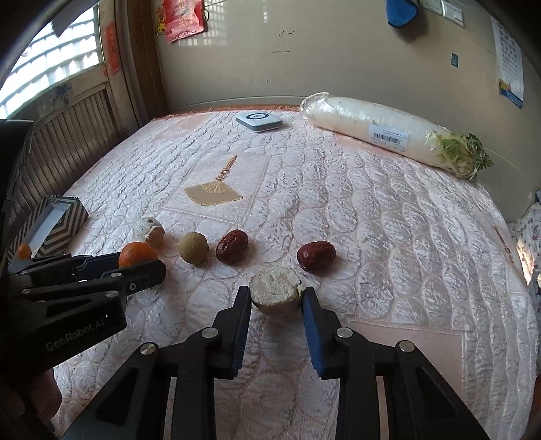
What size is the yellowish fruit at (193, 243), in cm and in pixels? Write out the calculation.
True size ≈ 2.4 cm
Edges: (189, 263), (196, 232)
Size in pixels = √((196 - 189)² + (263 - 232)²) = 32 px
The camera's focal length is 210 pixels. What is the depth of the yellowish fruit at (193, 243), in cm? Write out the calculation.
Depth = focal length × true size / size in pixels = 210 × 2.4 / 32 = 15.8 cm
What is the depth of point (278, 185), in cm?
21.7
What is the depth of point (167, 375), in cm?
6.3
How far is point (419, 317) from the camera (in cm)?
11.4
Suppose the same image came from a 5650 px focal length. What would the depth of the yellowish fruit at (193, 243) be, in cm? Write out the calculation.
Depth = focal length × true size / size in pixels = 5650 × 2.4 / 32 = 423.8 cm
